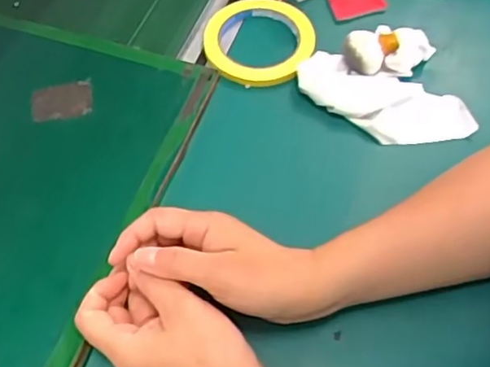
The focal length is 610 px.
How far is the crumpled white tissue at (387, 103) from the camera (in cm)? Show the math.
Opposite edges: (297, 70), (474, 133)
Physical span ≈ 16.4 cm
Apparent span = √((474 − 297)² + (133 − 70)²) = 188 px
Depth = focal length × physical span ÷ apparent span = 610 × 16.4 ÷ 188 = 53.2 cm
